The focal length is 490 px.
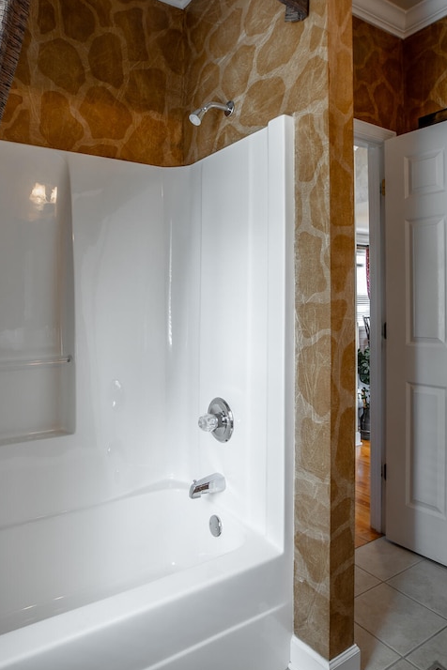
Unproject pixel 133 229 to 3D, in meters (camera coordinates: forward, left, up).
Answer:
(2.07, 0.39, 0.46)

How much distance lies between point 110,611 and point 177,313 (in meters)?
1.20

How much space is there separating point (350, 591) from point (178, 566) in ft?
2.34

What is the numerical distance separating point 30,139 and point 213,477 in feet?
5.03

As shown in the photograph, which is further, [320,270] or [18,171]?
[18,171]

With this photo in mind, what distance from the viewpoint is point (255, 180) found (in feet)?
5.56

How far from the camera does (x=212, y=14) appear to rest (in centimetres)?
205

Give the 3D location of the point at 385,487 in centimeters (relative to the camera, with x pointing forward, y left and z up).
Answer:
(260, -83, -77)

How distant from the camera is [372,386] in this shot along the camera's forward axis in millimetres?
2642

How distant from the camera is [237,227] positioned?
1.81 meters

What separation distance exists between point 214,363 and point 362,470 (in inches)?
89.0

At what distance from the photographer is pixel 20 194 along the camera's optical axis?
1821 millimetres

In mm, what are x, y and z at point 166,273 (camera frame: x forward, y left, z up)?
(2167, 258, 280)

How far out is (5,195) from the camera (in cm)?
179

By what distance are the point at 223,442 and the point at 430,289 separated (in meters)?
1.24

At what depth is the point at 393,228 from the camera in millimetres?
2439

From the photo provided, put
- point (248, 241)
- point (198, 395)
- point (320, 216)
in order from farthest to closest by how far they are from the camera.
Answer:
point (198, 395), point (248, 241), point (320, 216)

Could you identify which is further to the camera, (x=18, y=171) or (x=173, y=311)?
(x=173, y=311)

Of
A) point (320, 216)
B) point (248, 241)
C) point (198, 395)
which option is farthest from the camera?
point (198, 395)

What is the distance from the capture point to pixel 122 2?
6.78ft

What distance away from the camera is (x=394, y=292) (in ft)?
8.06

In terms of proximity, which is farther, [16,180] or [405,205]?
[405,205]

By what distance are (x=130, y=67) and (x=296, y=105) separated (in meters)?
0.98
